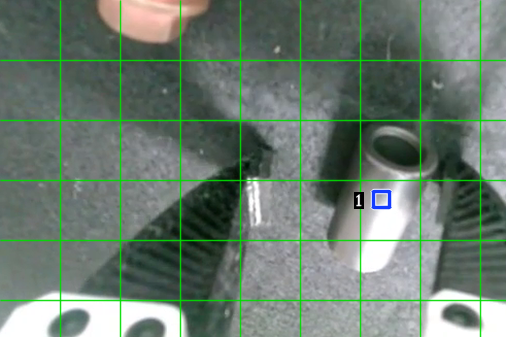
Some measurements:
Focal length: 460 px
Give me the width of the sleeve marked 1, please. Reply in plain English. About 2 cm.
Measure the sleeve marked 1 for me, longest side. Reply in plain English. 4 cm, roughly.
